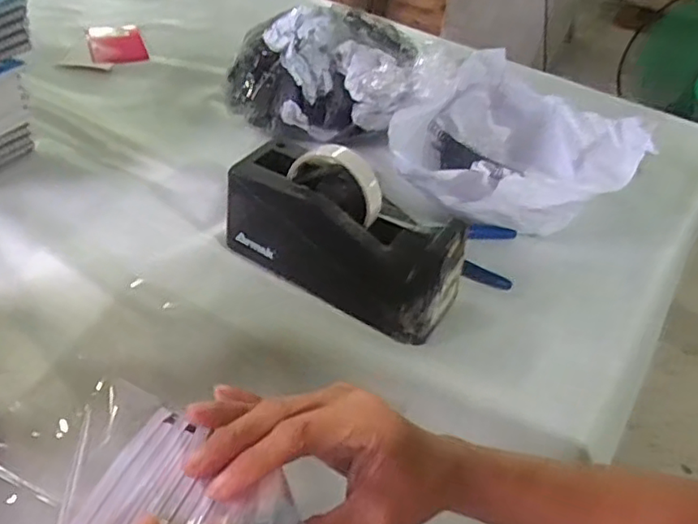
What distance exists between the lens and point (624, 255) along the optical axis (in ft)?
2.124

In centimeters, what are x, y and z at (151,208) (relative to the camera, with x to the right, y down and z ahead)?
(-19.7, -5.3, 59.9)

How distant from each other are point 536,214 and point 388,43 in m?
0.245

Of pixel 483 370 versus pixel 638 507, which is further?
pixel 483 370

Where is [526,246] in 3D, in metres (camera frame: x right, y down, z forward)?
(0.168, -0.016, 0.632)

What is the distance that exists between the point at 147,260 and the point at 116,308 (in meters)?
0.058

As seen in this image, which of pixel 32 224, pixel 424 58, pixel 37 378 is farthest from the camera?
pixel 424 58

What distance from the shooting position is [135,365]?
1.539 ft

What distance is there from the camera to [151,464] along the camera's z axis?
269 mm

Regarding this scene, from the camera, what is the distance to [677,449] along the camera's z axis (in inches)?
58.70

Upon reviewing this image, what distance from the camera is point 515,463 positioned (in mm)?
348

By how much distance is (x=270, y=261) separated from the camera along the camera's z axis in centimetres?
55.3

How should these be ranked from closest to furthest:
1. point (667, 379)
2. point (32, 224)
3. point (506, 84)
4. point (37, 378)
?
point (37, 378) → point (32, 224) → point (506, 84) → point (667, 379)

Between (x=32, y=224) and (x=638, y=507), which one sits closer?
(x=638, y=507)

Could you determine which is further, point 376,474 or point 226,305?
point 226,305

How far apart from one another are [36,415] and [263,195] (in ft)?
0.787

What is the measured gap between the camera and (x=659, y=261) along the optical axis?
0.649 metres

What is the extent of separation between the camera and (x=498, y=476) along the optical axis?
1.115ft

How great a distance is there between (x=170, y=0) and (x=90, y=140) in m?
0.453

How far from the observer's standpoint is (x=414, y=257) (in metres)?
0.495

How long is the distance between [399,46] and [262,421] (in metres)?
0.525

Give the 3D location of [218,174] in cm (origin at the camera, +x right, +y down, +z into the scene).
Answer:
(-13.7, -9.2, 63.9)

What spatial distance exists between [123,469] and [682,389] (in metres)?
1.566
